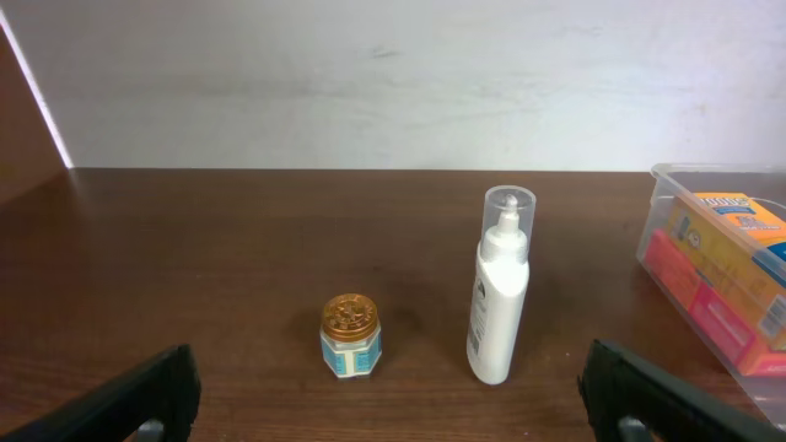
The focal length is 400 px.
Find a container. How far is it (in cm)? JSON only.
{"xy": [710, 253], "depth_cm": 31.4}
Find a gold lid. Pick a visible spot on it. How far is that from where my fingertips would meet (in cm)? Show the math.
Where the fingertips would meet: at (390, 363), depth ~ 9.5 cm
Gold lid: at (350, 319), depth ~ 27.4 cm
Forward = object depth - fingertip depth = 27.4 - 9.5 = 17.9 cm
Right of the fingertips ~ -2.9 cm
Down from the fingertips ~ 3.3 cm
Straight-line distance = sqrt(forward**2 + right**2 + down**2) = sqrt(17.9**2 + (-2.9)**2 + 3.3**2) = 18.4 cm
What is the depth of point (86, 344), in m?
0.323
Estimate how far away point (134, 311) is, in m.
0.357
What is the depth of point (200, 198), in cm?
55.4
